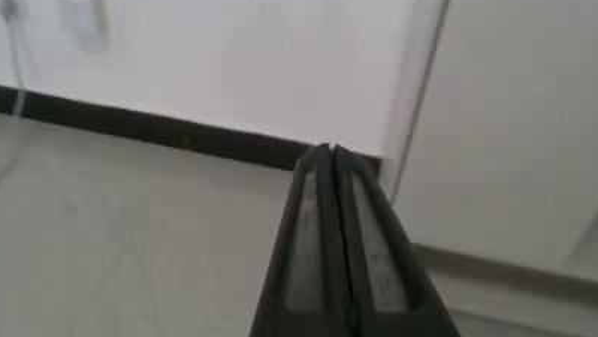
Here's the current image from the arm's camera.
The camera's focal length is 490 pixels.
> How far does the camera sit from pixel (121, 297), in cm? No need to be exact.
68 cm.
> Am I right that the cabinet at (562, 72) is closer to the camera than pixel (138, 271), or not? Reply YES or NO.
YES.
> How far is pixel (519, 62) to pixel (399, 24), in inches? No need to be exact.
11 in.
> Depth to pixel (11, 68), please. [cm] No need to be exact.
90 cm.
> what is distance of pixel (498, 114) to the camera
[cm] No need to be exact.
50 cm.
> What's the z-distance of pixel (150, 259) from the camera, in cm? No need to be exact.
73 cm.
